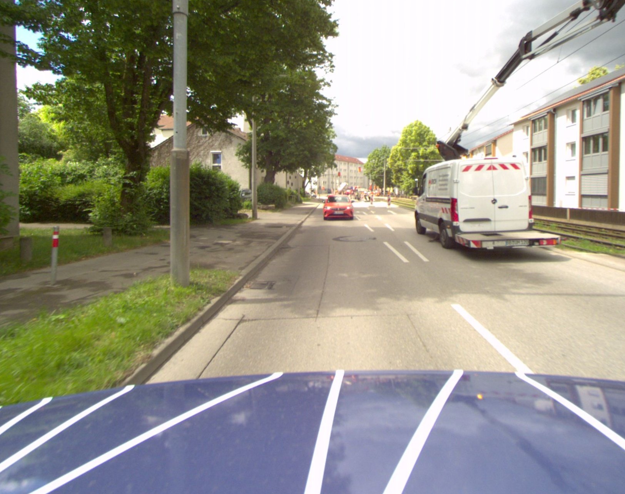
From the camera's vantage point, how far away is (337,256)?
363 inches

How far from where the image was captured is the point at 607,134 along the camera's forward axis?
66.1 feet

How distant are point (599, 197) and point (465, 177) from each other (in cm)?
2079

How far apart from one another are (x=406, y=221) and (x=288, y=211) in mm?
11839

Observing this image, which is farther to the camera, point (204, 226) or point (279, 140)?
point (279, 140)

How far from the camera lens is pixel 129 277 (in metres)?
6.93

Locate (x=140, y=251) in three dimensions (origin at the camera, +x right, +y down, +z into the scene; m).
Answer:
(-4.31, 0.04, 9.42)

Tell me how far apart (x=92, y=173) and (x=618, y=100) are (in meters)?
42.4

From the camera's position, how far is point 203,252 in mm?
9452

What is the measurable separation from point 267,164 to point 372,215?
11823 millimetres

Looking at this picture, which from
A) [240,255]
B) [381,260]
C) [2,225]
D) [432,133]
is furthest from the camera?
[432,133]

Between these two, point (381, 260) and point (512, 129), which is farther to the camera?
point (512, 129)

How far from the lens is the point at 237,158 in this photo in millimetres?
33430

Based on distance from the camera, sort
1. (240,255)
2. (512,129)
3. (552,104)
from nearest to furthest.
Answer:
(240,255)
(552,104)
(512,129)

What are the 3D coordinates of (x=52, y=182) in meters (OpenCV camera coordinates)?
(-11.18, -2.91, 15.96)

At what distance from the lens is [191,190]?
583 inches

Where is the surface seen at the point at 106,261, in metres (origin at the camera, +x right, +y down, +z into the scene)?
(-4.52, 0.25, 8.32)

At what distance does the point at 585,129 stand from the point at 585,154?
5.74 feet

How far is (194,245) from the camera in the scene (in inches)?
422

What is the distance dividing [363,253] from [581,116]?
24.8m

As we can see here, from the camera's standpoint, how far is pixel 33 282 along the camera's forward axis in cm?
654

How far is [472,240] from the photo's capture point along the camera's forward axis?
757 centimetres

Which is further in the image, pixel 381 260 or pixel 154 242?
pixel 154 242
